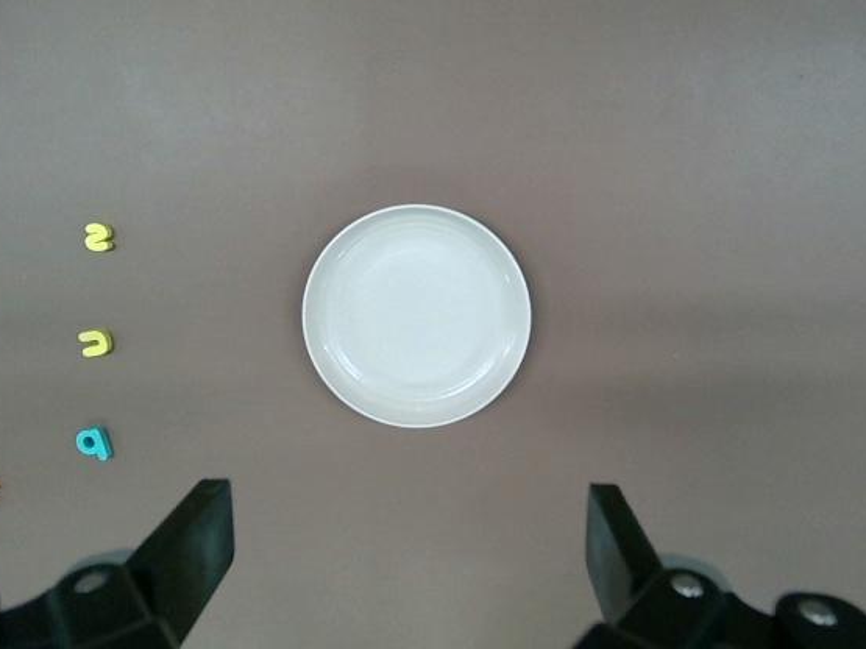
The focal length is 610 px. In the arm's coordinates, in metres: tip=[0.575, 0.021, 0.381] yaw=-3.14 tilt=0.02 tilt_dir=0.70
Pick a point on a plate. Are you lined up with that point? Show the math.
Plate: at (417, 301)
Spot straight below the gripper: (443, 290)
Error right in the image ≈ -0.024 m
Error up in the image ≈ -0.010 m
Image right, in the arm's axes = (cos(yaw), sin(yaw)) = (cos(-3.14), sin(-3.14)) = (-1.000, -0.002)
Image up, in the arm's axes = (-sin(yaw), cos(yaw)) = (0.002, -1.000)
Move = error right × image right + error up × image up = -0.024 × (-1.000, -0.002) + (-0.010) × (0.002, -1.000) = (0.024, 0.010) m
New position = tip + move = (0.575, 0.021) + (0.024, 0.010) = (0.599, 0.031) m
Distance to move = √(0.024² + 0.010²) = 0.026 m
Lined up (within 0.02 m)? 0.026 ≥ 0.02, so no
